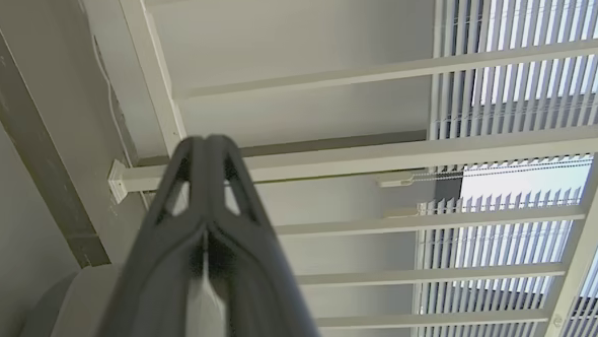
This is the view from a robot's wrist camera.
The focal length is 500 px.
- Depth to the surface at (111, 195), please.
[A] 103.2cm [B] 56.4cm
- [A] 103.2cm
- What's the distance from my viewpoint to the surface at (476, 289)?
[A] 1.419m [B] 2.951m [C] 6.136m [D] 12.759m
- [A] 1.419m
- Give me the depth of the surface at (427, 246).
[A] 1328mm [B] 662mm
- [A] 1328mm
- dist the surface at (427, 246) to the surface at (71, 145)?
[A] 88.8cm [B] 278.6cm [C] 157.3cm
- [A] 88.8cm
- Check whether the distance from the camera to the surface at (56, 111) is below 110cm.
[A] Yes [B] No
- [A] Yes
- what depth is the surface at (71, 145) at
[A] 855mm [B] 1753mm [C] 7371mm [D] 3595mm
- [A] 855mm
